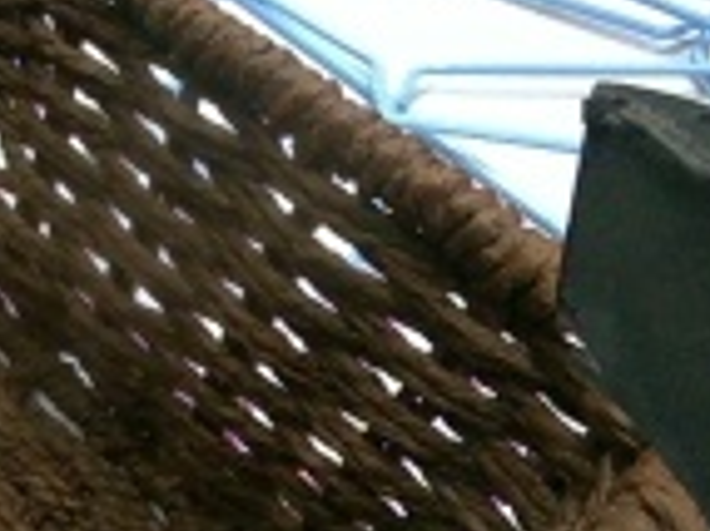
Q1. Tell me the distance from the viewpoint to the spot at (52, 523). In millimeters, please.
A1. 218 millimeters.

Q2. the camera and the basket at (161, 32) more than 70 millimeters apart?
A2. Yep.

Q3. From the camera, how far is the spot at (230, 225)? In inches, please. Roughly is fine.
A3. 7 inches.

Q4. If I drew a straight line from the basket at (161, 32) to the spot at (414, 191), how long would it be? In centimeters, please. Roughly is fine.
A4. 5 centimeters.

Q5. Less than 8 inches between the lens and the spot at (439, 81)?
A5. Nope.

